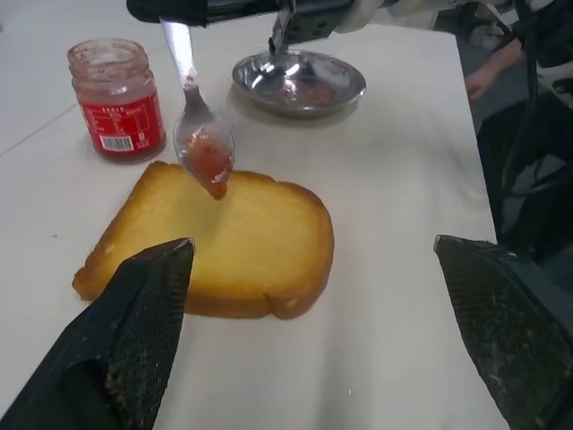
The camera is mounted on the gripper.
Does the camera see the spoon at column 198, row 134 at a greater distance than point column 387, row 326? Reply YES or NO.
NO
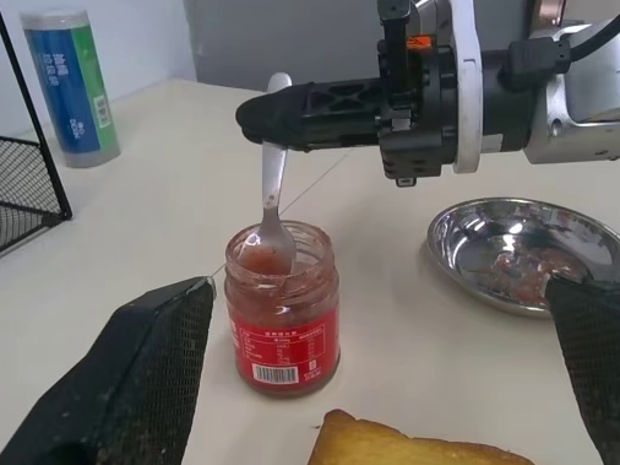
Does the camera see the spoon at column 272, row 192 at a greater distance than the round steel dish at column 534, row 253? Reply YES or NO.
NO
